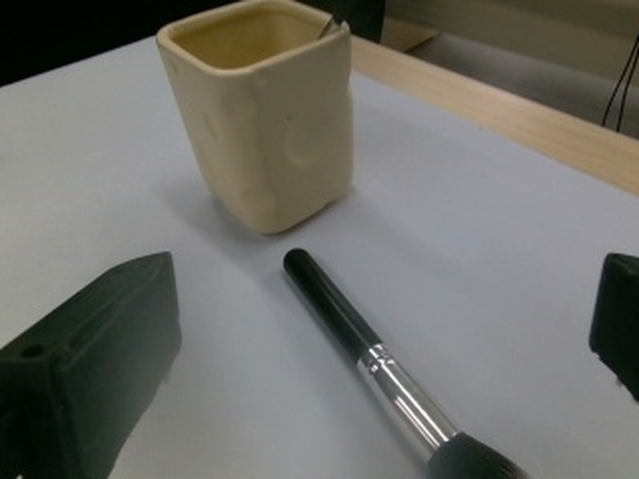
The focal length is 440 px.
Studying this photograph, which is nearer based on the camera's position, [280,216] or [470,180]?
[280,216]

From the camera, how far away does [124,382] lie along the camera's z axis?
0.237 ft

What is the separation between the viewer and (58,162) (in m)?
0.347

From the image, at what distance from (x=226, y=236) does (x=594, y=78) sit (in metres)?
1.419

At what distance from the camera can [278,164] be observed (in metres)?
0.231

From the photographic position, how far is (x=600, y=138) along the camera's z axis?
34.7cm

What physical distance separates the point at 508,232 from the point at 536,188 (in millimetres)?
49

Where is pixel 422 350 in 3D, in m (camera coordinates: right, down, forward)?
(0.050, 0.054, 0.209)

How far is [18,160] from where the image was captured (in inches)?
13.90

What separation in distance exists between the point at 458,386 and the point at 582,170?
8.73 inches

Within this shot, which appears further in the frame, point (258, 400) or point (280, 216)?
point (280, 216)

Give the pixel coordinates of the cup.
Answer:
(266, 124)

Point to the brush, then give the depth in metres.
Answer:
[368,354], 0.192 metres

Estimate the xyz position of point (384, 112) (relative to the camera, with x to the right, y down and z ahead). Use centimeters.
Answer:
(5.5, -10.6, 35.9)

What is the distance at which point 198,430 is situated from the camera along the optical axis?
193 millimetres

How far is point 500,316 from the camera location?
21.7 cm

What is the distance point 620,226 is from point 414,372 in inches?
6.38

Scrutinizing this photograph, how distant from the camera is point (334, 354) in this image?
212 mm

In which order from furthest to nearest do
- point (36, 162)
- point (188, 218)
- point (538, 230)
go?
point (36, 162) → point (188, 218) → point (538, 230)
